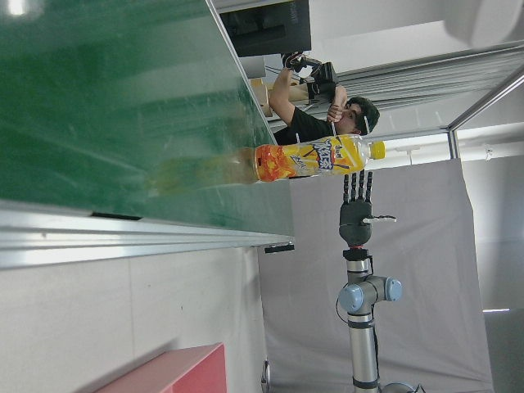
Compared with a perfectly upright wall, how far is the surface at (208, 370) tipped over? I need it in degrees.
23°
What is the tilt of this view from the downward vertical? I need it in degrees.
82°
